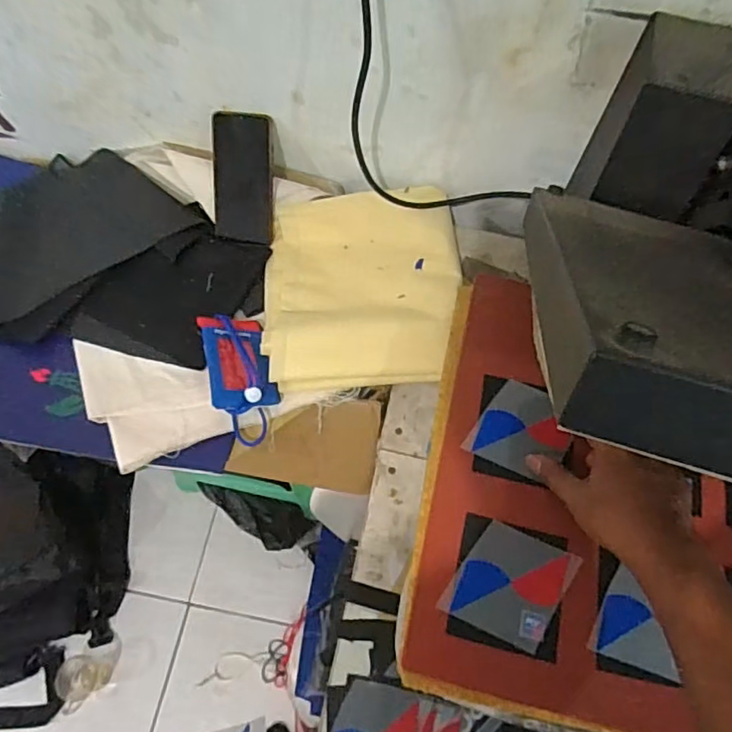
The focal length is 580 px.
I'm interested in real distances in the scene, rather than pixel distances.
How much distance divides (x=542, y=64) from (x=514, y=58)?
29 millimetres

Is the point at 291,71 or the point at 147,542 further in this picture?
the point at 147,542

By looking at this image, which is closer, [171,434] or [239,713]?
[171,434]

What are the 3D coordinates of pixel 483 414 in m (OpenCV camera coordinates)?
(0.109, 0.045, 0.543)

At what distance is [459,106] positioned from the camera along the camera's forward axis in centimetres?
66.9

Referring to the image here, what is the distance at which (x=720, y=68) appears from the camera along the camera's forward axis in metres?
0.504

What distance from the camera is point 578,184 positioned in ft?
2.335

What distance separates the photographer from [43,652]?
1.090 metres

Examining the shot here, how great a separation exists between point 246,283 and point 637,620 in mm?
567

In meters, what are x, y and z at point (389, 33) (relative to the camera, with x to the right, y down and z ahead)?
(0.024, -0.343, 0.602)

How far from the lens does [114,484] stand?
4.030 ft

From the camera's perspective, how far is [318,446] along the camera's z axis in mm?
725

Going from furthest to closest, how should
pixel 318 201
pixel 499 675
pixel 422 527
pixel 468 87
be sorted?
pixel 318 201 → pixel 468 87 → pixel 422 527 → pixel 499 675

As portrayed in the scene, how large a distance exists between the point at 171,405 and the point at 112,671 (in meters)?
0.737

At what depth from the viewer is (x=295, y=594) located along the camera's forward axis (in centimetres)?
116.3

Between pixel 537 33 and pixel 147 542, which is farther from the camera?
pixel 147 542

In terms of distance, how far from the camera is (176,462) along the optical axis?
64.0 centimetres

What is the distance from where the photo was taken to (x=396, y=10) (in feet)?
1.896

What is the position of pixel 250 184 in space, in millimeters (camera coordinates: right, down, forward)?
(-150, -235, 757)

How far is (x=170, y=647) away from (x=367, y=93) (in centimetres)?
105.0

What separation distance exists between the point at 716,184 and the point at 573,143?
192mm

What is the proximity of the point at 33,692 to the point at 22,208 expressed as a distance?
87.4cm

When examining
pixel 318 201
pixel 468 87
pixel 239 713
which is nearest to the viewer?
pixel 468 87
